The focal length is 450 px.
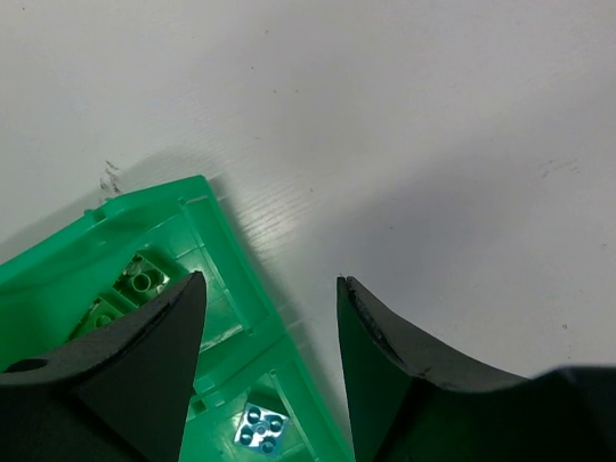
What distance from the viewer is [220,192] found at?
326mm

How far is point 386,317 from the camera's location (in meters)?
0.105

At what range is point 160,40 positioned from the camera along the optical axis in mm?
325

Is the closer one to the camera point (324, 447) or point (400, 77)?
point (324, 447)

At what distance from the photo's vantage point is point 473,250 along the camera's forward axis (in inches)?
12.84

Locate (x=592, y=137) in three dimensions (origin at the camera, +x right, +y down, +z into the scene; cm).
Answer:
(20.3, -6.7, 32.5)

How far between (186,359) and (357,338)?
4.8cm

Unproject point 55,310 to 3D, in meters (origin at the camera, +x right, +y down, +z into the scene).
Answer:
(-0.189, 0.060, 0.323)

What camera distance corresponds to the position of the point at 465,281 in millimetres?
326

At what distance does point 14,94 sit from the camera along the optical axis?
32.5cm

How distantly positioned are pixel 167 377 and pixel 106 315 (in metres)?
0.240

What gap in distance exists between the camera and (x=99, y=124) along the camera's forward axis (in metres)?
0.325

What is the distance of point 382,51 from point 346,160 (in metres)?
0.083

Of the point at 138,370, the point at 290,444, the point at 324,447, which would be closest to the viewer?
the point at 138,370

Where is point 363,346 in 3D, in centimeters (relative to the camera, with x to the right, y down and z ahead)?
(1.2, 2.5, 9.6)

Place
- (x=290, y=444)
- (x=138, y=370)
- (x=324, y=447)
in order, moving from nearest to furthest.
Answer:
(x=138, y=370) → (x=324, y=447) → (x=290, y=444)

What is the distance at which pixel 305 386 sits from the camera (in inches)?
11.46

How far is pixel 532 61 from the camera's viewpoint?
32.5 cm

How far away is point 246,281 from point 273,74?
0.498ft

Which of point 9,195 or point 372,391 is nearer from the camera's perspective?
point 372,391

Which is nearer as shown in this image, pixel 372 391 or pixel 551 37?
pixel 372 391

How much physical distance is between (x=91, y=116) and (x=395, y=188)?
0.759 feet

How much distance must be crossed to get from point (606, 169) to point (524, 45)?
106 millimetres
